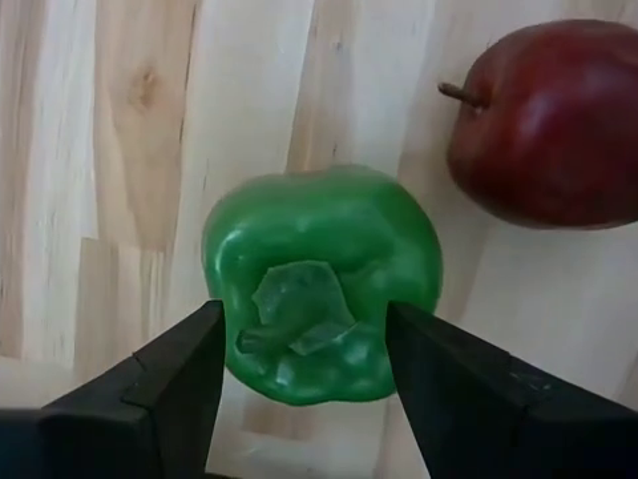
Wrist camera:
Prompt: Which way across the photo must the apple at [570, 147] be dragged so that it reaches the green pepper at [322, 250]? Answer right or left.
Response: left

Prompt: To reach the green pepper at [322, 250], which vertical direction in the picture must the apple at [570, 147] travel?
Response: down

Prompt: Is a 6 cm forward movement of the gripper going to overshoot the apple at [570, 147] with the fingertips? (Y/N)
Response: Y

